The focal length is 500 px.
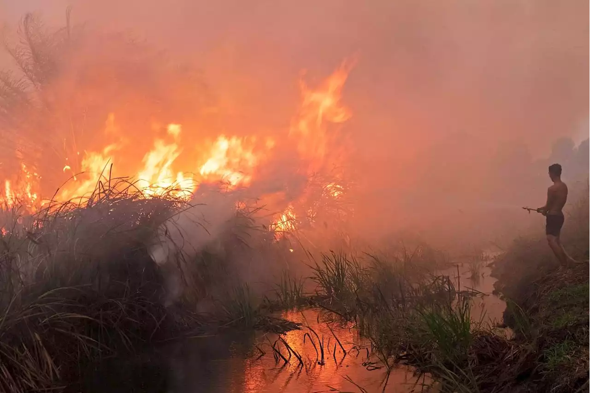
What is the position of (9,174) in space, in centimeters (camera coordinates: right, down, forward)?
(-1092, -84, 1916)

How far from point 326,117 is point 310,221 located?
379 cm

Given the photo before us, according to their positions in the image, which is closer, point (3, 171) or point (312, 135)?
point (312, 135)

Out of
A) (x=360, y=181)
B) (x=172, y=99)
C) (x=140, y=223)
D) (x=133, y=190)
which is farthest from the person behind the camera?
(x=360, y=181)

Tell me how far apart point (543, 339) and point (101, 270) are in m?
7.59

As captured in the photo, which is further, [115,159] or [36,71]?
[36,71]

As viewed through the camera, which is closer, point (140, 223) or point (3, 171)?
point (140, 223)

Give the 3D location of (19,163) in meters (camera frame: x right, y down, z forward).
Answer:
(-10.67, -1.28, 19.41)

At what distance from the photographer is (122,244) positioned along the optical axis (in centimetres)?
1003

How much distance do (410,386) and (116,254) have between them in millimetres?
6121

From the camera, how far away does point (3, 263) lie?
305 inches

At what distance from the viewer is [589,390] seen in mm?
5074

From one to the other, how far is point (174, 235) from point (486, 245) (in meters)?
19.2

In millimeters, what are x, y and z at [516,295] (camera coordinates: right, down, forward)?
(4901, 2203, 11109)

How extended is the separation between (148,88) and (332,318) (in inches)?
470

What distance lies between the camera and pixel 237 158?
14672mm

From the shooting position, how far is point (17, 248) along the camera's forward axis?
26.4 feet

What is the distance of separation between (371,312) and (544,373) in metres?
4.71

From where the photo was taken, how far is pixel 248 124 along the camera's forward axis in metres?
18.1

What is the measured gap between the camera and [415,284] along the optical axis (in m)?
14.2

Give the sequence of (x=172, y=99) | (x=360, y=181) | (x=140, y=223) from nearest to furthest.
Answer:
(x=140, y=223), (x=172, y=99), (x=360, y=181)

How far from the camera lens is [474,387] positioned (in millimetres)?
5988

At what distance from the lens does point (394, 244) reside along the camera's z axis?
20.4 m
